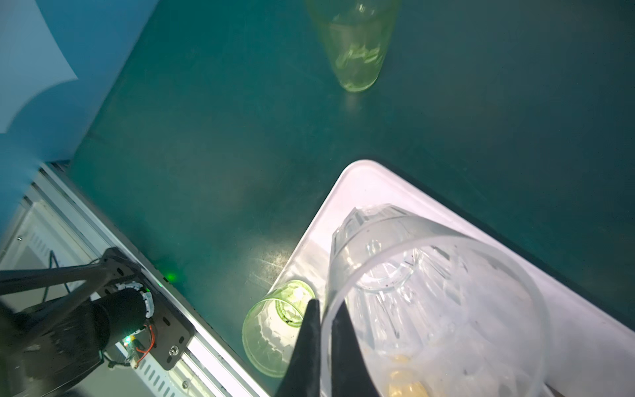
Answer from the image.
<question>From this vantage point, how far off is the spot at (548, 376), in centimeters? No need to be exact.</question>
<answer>It's about 25cm away.</answer>
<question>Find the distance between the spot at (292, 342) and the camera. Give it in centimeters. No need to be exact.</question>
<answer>I'd say 30cm.</answer>
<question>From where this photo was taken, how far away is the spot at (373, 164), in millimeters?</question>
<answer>The spot at (373, 164) sits about 287mm away.</answer>
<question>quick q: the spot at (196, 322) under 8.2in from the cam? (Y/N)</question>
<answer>N.</answer>
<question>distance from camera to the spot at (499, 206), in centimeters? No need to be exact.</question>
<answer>The spot at (499, 206) sits about 26cm away.</answer>
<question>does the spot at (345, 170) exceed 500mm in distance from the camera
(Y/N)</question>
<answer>N.</answer>
